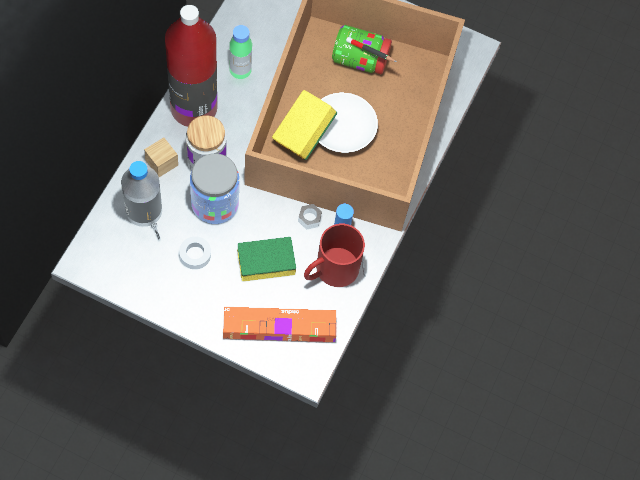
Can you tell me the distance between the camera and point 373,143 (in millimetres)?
2423

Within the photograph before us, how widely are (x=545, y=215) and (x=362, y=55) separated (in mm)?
845

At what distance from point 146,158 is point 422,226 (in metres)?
0.888

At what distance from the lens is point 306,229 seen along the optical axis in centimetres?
234.3

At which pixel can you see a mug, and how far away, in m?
(338, 256), 2.322 m

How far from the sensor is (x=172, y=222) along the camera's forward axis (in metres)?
2.333

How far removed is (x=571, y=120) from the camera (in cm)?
319.2

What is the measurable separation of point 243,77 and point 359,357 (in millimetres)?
758

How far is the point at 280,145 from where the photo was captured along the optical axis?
7.902ft

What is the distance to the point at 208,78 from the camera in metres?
2.281

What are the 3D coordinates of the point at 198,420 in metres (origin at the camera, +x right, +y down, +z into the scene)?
(-0.264, 0.393, 2.817)

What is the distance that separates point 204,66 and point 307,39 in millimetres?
336

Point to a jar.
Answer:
(357, 54)

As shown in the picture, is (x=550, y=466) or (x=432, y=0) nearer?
(x=550, y=466)

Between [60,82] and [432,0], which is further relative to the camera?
[432,0]

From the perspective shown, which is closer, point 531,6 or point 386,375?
point 386,375

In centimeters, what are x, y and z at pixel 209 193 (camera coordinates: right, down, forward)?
(-19.0, -8.0, 222.8)

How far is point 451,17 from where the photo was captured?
94.90 inches

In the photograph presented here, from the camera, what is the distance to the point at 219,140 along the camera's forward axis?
2.274 m
